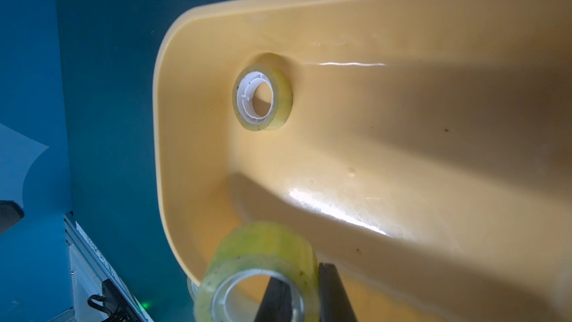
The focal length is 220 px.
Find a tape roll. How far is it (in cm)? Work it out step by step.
Position in the image: (258, 74)
Endpoints: (232, 97), (292, 97)
Span in the image = 292 - 232 = 60 px
Real span ~ 4.4 cm
Distance from the camera = focal length * real span / span in the image = 220 * 4.4 / 60 = 16.1 cm
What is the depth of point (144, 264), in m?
0.342
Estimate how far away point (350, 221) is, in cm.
15.6
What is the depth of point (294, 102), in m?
0.162
